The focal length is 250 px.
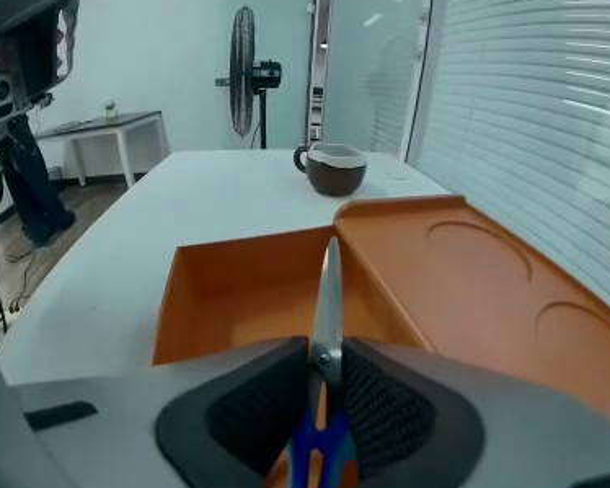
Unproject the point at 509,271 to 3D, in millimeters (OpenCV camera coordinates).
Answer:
(142, 23, 139)

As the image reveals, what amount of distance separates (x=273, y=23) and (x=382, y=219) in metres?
2.456

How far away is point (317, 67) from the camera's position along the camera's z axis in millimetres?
1891

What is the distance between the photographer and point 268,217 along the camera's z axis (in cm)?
33.7

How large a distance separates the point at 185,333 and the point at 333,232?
0.131 metres

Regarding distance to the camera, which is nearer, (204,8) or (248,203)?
(248,203)

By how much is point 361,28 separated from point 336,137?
0.565 metres

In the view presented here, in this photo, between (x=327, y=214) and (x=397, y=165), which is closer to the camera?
(x=327, y=214)

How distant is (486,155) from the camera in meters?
0.375

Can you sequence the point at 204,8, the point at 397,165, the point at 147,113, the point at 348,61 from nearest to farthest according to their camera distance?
the point at 397,165
the point at 348,61
the point at 204,8
the point at 147,113

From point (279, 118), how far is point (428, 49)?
6.544ft

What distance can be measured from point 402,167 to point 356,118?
504 millimetres

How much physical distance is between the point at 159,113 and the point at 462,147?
274.1cm

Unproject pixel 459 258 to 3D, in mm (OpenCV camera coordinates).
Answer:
(108, 12, 154)

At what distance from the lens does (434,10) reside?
379 millimetres

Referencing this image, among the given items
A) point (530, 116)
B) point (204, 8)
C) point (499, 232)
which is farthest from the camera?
point (204, 8)

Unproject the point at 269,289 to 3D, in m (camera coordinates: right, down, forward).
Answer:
(-0.031, 0.040, 0.213)

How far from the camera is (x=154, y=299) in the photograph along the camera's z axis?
0.206 meters

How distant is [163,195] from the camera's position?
1.245ft

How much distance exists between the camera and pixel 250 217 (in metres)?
0.335

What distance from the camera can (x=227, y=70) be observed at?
191.0cm

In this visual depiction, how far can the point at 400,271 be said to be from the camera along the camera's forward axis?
145 mm

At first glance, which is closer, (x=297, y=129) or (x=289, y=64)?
(x=289, y=64)
